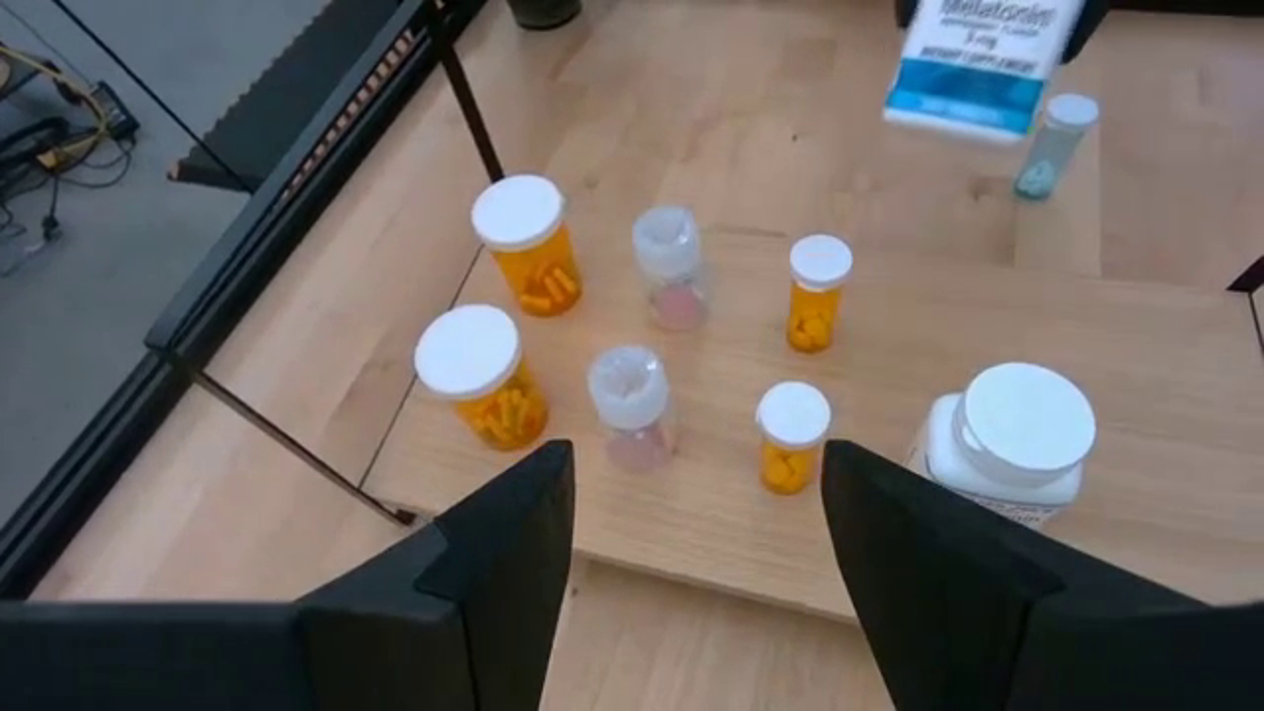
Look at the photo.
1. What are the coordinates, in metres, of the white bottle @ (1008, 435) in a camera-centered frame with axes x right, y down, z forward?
0.119, 0.024, 0.203
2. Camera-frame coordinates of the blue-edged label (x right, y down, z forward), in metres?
0.111, -0.090, 0.216
